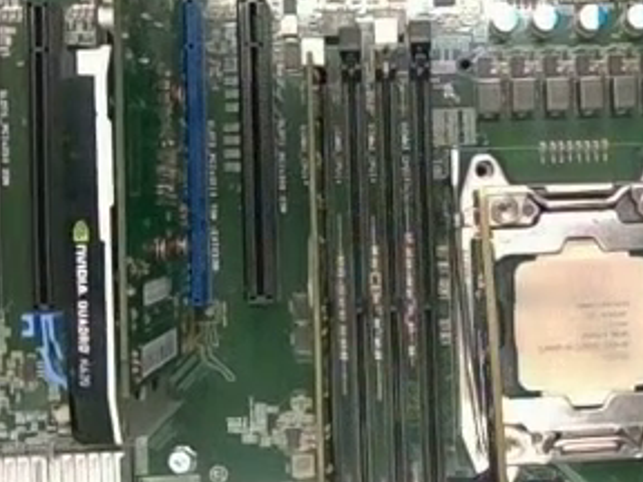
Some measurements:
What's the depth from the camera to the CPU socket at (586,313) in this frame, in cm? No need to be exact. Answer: 26
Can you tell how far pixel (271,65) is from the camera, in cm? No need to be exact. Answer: 27
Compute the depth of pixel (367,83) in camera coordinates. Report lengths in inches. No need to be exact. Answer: 10
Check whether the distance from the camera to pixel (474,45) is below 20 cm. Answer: no
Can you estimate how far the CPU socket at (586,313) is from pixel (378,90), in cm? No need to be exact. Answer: 9
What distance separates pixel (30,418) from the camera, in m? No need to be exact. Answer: 0.28
